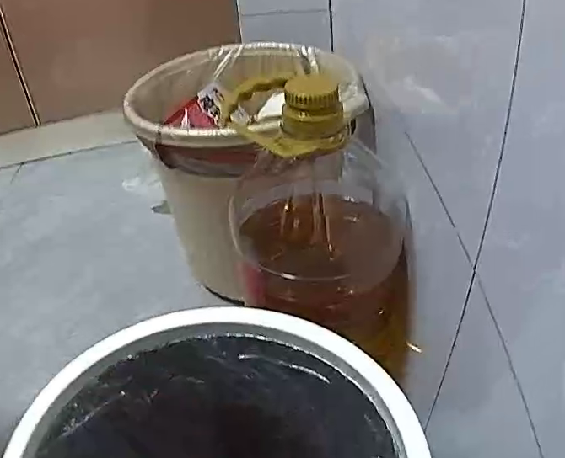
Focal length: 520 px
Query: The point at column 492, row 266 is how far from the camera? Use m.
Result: 0.277 metres
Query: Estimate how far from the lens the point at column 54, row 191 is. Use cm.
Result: 99.1 centimetres
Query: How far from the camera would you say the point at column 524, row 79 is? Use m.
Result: 0.214 metres
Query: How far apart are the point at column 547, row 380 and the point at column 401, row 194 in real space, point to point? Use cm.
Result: 29.4 centimetres
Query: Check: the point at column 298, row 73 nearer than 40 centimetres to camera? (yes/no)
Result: no
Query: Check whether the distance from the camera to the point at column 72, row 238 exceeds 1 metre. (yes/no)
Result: no
